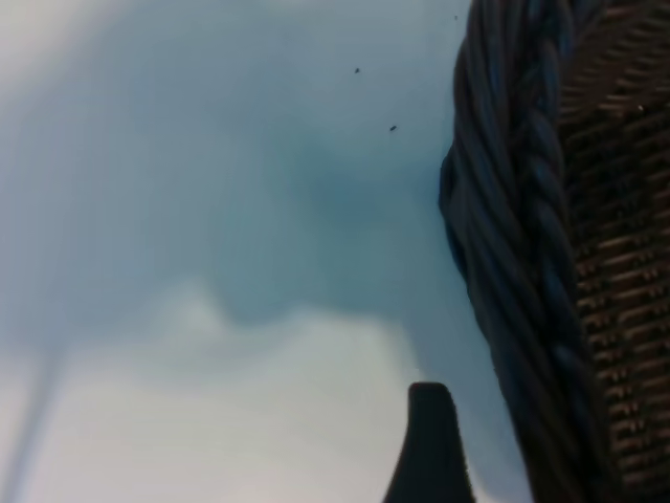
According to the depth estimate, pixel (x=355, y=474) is 16.6cm from the camera.
